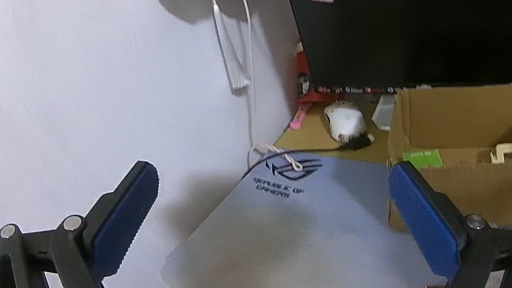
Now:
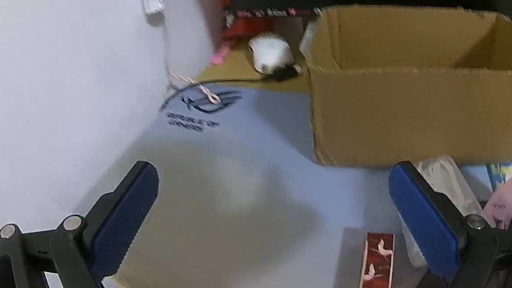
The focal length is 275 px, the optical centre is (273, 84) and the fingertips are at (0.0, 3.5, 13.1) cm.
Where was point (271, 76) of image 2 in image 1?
[347, 145]
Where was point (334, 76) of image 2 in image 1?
[405, 156]
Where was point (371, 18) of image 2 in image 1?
[438, 97]
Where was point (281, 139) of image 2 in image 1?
[359, 206]
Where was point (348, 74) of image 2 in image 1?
[417, 154]
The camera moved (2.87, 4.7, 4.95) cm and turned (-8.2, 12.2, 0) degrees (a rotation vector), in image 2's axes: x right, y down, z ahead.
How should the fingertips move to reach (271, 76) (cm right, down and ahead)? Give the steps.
Same point in image 1: (347, 145)
Lens distortion: too large to triangulate
Depth by eye ≈ 39.3 cm
Right of the camera = (x − centre x) × depth / focal length = (271 − 273) × 39.3 / 275 = -0.3 cm
Down from the camera = (y − centre y) × depth / focal length = (76 − 84) × 39.3 / 275 = -1.1 cm
From the fingertips = (right, down, depth) − fingertips = (-0.3, -1.1, 39.3) − (0.0, 3.5, 13.1) = (-0.3, -4.6, 26.2) cm
Would closing now pinch that exact spot? no
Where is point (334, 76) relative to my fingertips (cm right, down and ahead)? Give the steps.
Same point in image 1: (405, 156)
Lens distortion: too large to triangulate
Depth by eye ≈ 19.0 cm
Right of the camera = (x − centre x) × depth / focal length = (334 − 273) × 19.0 / 275 = 4.2 cm
Down from the camera = (y − centre y) × depth / focal length = (76 − 84) × 19.0 / 275 = -0.6 cm
From the fingertips = (right, down, depth) − fingertips = (4.2, -0.6, 19.0) − (0.0, 3.5, 13.1) = (4.2, -4.1, 5.9) cm
Would closing now pinch that exact spot? no
